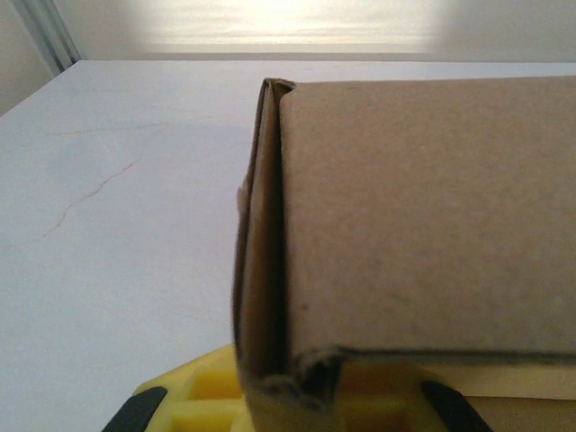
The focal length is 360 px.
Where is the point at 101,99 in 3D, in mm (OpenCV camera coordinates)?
(-221, -137, 414)

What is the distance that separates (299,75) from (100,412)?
0.373m

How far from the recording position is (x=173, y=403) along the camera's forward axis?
0.058 m

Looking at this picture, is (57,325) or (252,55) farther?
(252,55)

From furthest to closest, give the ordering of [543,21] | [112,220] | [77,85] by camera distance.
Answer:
[77,85]
[543,21]
[112,220]

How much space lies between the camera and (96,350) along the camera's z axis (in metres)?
0.197

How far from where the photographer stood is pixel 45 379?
7.41 inches

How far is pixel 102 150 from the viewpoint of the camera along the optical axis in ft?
1.109

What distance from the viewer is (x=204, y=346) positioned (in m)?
0.195

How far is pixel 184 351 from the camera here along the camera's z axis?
19.3 centimetres

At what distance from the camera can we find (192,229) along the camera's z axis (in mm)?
257

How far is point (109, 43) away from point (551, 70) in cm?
57.4

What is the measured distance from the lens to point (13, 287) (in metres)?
0.232

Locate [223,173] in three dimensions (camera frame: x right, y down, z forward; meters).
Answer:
(-0.055, -0.036, 0.300)

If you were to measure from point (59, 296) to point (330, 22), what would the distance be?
0.415m

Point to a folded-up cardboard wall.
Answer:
(423, 217)

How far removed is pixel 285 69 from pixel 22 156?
0.296m

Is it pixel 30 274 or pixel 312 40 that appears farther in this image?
pixel 312 40
